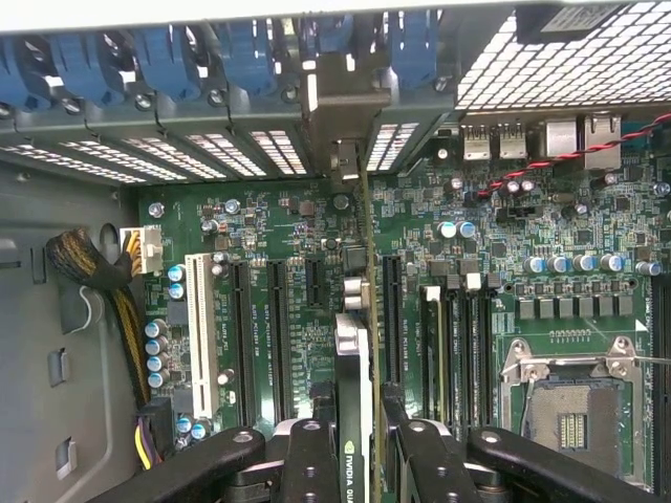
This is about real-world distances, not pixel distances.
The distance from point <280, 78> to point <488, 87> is 3.5 in.
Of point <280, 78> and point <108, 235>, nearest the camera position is point <280, 78>.
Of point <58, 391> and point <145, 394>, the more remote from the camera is point <145, 394>.
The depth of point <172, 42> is 3.9 in.
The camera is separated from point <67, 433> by 6.8 in.
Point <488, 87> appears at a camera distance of 6.2 in.
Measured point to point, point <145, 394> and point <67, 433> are 2.0 in apart.
